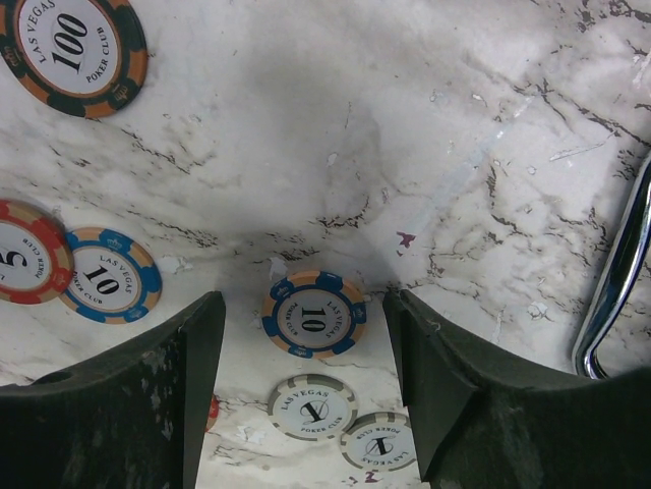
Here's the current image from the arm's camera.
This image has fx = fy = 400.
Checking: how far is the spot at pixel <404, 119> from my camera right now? Depth: 12.1 centimetres.
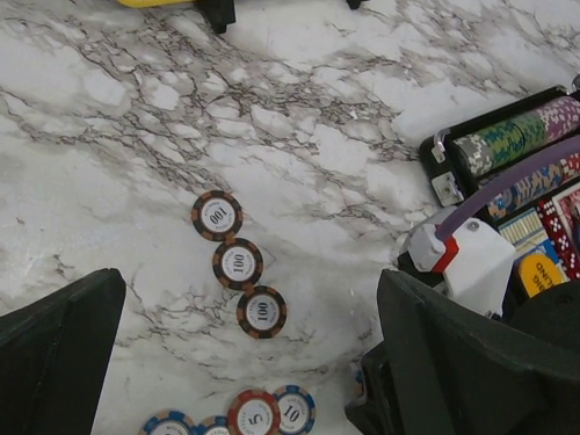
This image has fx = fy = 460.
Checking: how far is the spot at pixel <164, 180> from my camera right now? Depth: 34.0 centimetres.
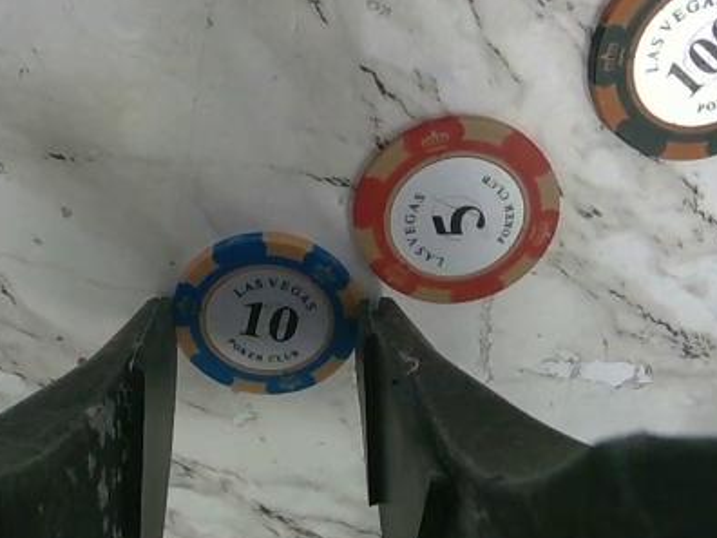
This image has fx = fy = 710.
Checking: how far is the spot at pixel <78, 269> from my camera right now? Depth: 14.3 centimetres.
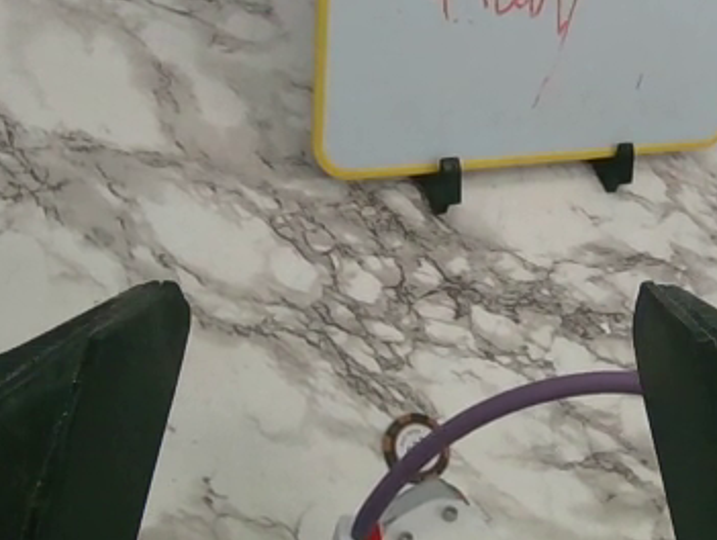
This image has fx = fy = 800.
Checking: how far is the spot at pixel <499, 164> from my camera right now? Depth: 54.4 centimetres.
